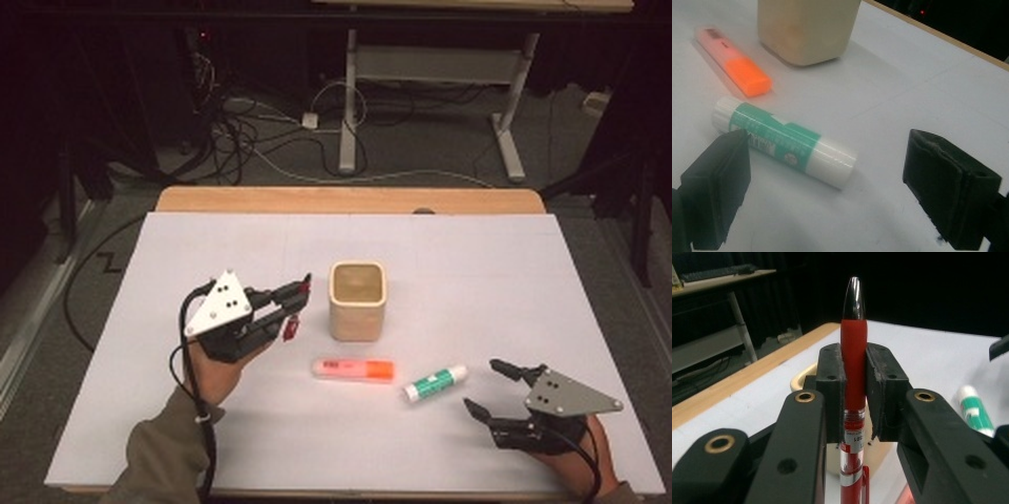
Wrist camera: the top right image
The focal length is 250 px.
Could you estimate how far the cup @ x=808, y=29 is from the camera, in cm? The cup @ x=808, y=29 sits about 22.5 cm away.
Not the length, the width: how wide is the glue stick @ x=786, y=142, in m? Something like 0.024 m.
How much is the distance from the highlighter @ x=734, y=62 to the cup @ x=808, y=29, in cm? Somewhere around 7.2 cm.
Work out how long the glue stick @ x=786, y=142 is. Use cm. Estimated 9.5 cm.
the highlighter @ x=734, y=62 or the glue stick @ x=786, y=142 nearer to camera Going with the glue stick.
